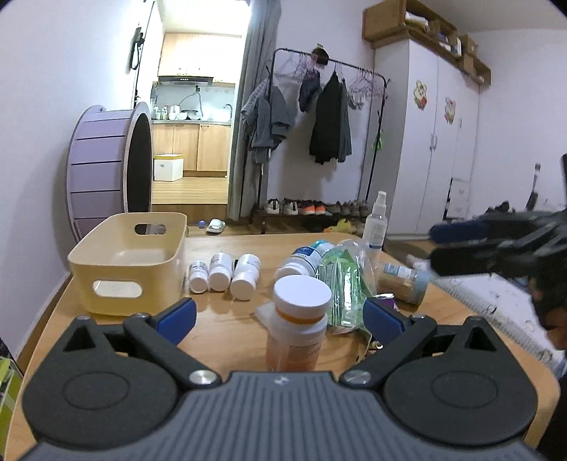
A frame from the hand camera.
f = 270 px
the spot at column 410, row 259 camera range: 75.1 cm.
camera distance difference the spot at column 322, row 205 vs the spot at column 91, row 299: 188.1 cm.
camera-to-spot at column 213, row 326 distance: 27.3 cm.
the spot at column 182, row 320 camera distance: 12.5 cm.
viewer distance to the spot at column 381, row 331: 11.8 cm.
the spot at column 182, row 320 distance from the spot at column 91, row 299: 19.9 cm.
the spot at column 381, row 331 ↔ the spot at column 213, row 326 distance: 20.5 cm.
